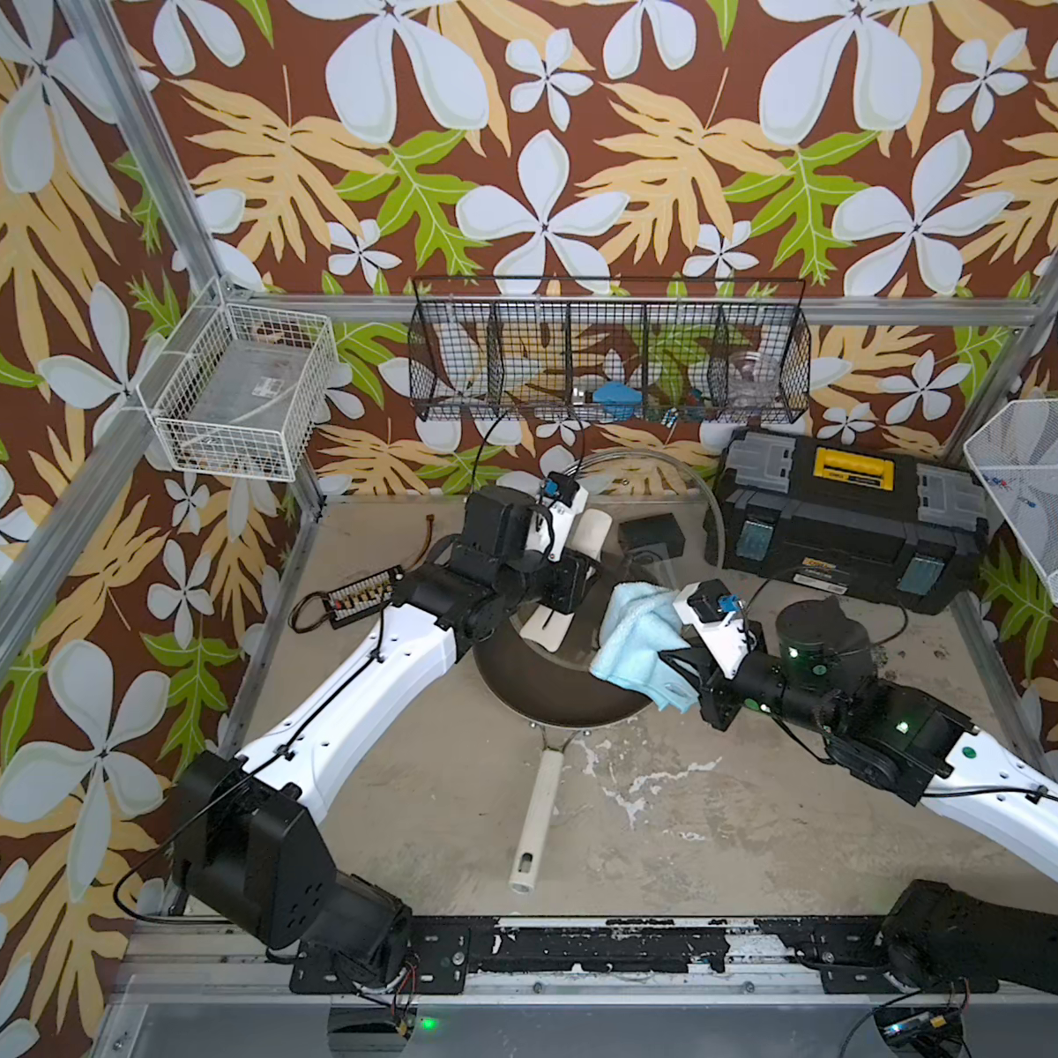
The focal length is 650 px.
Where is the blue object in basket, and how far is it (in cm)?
(620, 400), 96.6 cm
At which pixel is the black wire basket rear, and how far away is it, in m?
(651, 350), 0.996 m
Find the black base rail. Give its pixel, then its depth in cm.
(747, 954), 76.5 cm
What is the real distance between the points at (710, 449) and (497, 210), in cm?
53.2
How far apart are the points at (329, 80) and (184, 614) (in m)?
0.689
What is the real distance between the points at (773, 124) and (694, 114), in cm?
9.9
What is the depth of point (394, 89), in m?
0.753
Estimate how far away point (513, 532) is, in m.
0.616
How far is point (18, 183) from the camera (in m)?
0.619
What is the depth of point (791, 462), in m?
1.039
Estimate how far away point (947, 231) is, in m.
0.883
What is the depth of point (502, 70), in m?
0.735
